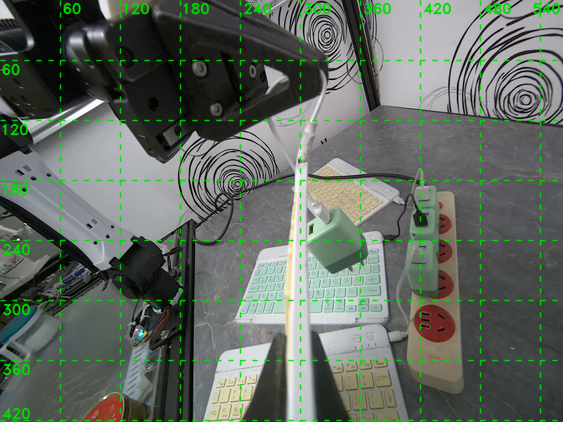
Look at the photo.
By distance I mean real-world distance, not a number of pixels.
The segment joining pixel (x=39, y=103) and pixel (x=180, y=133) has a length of 13 cm.
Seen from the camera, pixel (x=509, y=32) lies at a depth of 40 cm.
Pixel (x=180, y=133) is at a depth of 16 cm.
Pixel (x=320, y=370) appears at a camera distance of 7 cm.
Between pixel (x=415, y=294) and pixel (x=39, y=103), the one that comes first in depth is pixel (x=39, y=103).
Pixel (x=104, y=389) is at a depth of 43 cm.
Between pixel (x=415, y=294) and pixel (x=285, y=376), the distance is 25 cm.
